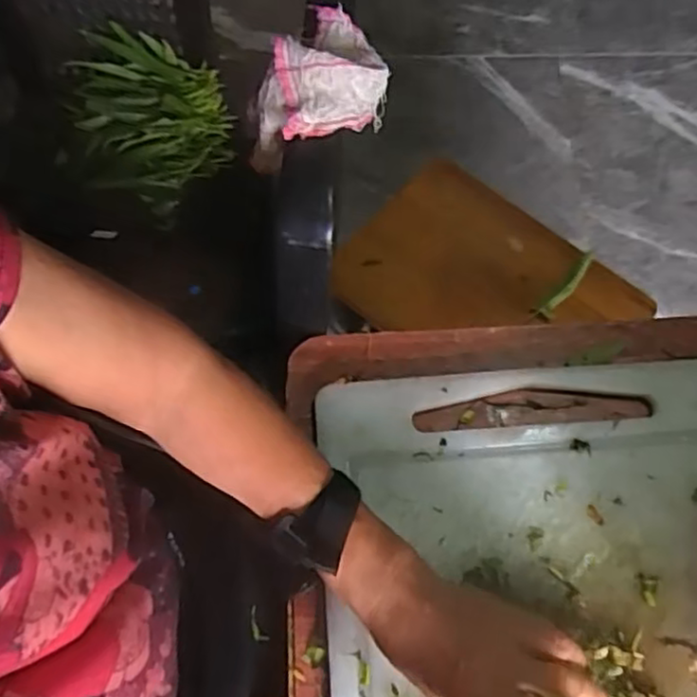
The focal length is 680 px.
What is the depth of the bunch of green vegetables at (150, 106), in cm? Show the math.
Edges: (142, 31), (142, 190)
Actual size ~ 16.0 cm
Size in the image = 190 - 31 = 159 px
Depth = focal length * actual size / size in the image = 680 * 16.0 / 159 = 68.4 cm
